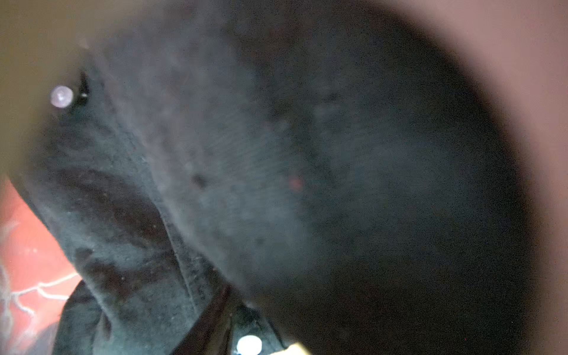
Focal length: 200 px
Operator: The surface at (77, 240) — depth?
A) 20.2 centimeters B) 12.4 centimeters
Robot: B
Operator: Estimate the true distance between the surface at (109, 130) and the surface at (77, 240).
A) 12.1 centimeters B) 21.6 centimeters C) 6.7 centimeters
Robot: C
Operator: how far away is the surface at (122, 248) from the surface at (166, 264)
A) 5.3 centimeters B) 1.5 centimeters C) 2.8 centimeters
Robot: C
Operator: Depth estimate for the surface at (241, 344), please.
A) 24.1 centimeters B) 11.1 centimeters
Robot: B
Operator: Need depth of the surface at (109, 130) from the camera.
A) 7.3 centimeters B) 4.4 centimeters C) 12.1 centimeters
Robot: C
